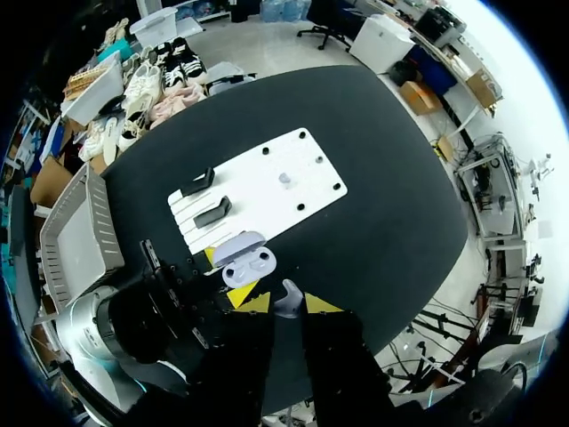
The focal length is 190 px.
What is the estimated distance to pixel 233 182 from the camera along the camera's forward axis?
0.309 metres

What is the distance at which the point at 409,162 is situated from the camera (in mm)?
386

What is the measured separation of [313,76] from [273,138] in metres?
0.246

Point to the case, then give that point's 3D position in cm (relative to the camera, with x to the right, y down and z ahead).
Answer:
(244, 261), at (-3.7, 3.2, 15.5)

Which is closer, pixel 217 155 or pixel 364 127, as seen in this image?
pixel 217 155

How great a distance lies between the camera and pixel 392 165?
0.374 metres

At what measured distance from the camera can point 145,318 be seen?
11.6 cm

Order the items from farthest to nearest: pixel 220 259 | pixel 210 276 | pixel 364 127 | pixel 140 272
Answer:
1. pixel 364 127
2. pixel 140 272
3. pixel 210 276
4. pixel 220 259

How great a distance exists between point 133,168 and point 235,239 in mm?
351

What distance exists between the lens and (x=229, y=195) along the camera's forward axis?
1.003ft

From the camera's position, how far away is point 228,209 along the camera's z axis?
278 millimetres

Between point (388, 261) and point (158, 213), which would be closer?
point (158, 213)

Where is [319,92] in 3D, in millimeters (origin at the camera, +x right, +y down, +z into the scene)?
(75, -318, 373)

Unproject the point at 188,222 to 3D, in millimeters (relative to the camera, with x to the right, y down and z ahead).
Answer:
(-171, -1, 290)

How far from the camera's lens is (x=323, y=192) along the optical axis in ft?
1.085

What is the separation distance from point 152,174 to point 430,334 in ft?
7.047

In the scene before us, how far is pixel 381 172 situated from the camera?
36.6 centimetres

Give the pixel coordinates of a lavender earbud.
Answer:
(288, 296)

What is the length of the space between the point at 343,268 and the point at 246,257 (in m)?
0.227
